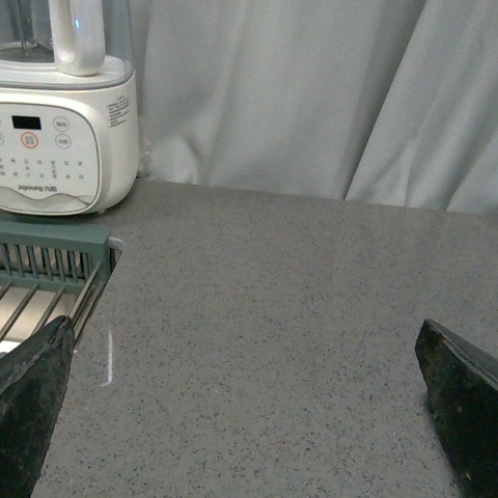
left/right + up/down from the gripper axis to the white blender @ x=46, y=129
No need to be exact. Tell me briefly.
Shift 0.18 m to the left and 0.04 m down.
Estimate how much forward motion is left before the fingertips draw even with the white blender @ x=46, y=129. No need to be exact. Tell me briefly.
About 0.38 m.
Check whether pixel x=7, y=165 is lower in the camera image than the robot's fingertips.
No.
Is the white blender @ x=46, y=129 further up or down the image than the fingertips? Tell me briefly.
In the image, the white blender @ x=46, y=129 appears further up.
